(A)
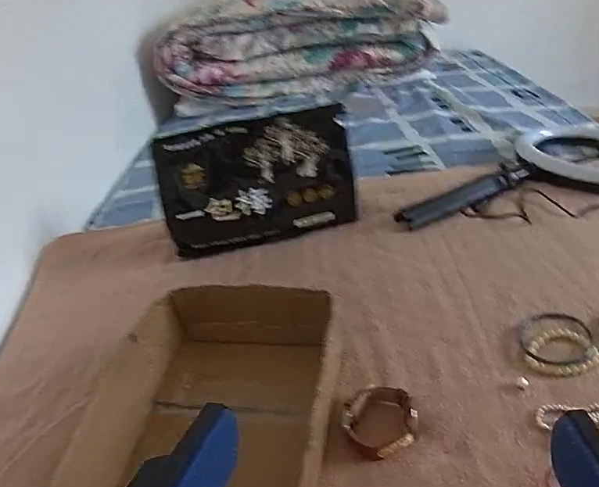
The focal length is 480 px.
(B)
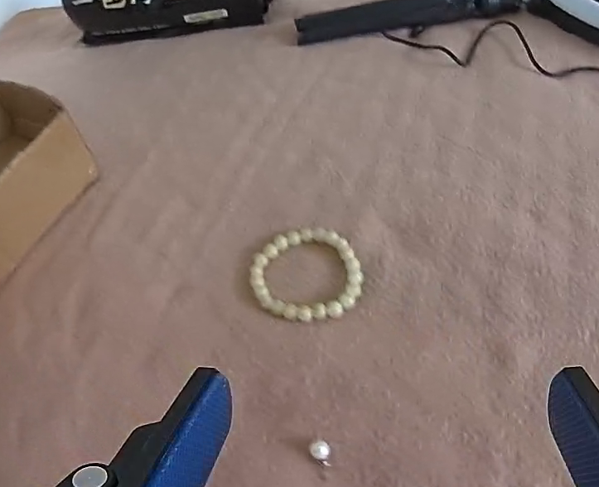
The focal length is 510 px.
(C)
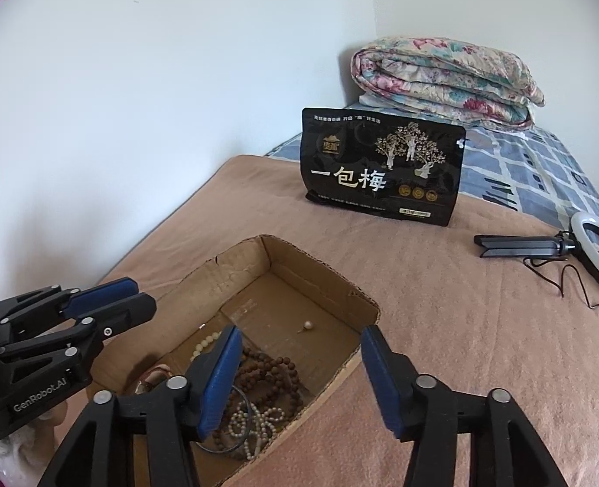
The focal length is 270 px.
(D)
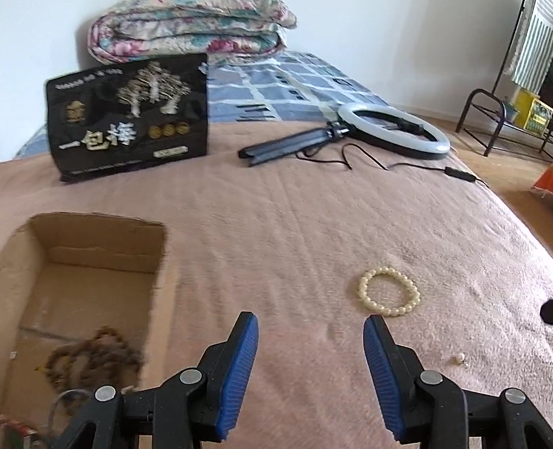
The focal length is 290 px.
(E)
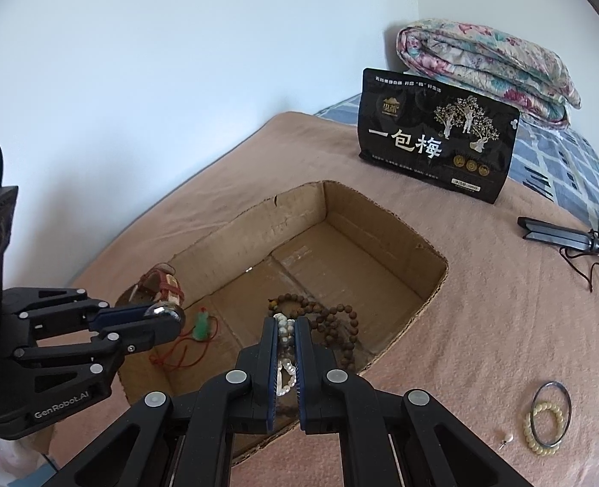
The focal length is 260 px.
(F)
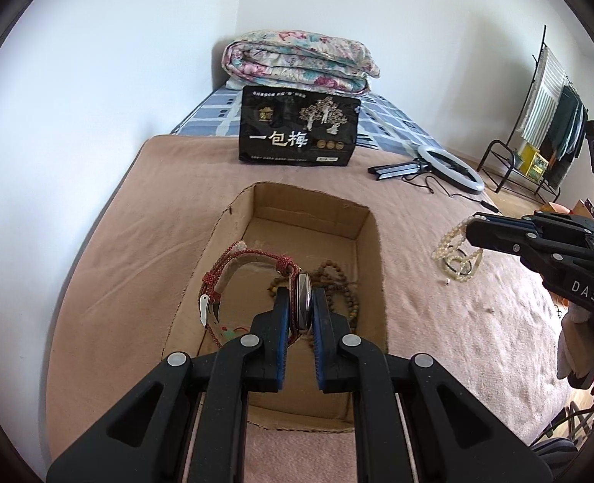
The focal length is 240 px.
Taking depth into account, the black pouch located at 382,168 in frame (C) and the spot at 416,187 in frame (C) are 2.1 inches apart.
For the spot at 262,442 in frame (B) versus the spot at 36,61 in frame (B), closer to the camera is the spot at 262,442 in frame (B).
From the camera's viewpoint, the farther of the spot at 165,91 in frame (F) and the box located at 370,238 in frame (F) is the spot at 165,91 in frame (F).
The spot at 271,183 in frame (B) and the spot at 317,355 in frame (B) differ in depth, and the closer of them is the spot at 317,355 in frame (B).
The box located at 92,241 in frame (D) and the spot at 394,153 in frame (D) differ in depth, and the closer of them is the box located at 92,241 in frame (D).
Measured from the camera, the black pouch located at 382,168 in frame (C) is 13.8 inches away.
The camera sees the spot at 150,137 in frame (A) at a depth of 46.4 inches.
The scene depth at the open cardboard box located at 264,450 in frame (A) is 13.1 inches.
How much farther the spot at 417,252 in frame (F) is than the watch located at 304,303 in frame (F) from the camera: 9.2 inches.
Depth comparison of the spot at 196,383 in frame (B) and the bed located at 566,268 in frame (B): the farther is the bed located at 566,268 in frame (B).
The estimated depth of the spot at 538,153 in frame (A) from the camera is 24.8 inches.
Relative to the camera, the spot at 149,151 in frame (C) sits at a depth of 15.8 inches.
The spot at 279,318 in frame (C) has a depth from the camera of 10.7 inches.
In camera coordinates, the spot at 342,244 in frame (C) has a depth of 13.9 inches.
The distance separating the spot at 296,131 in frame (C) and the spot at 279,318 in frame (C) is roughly 25.3 inches.
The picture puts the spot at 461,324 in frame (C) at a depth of 9.4 inches.
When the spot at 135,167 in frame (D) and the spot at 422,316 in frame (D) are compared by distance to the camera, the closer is the spot at 422,316 in frame (D).
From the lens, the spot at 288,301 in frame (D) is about 9.6 inches away.
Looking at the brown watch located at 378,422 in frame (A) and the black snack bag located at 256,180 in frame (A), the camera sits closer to the brown watch.
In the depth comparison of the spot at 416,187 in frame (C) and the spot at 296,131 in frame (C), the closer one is the spot at 416,187 in frame (C).
